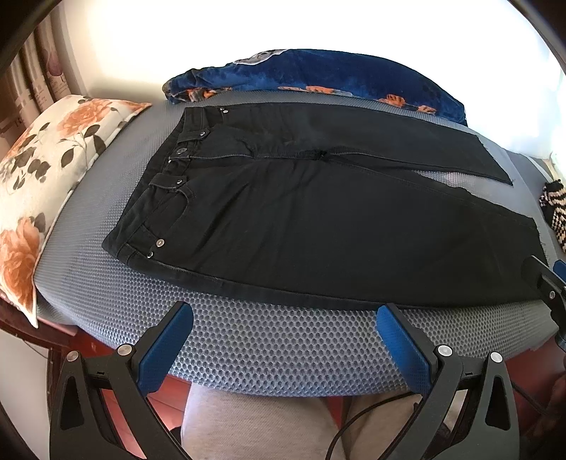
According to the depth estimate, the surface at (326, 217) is 0.242 metres from the camera.
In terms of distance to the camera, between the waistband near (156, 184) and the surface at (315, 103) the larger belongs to the surface at (315, 103).
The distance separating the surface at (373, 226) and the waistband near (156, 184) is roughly 0.314 metres.
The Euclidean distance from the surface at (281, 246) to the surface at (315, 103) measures 0.371 metres.
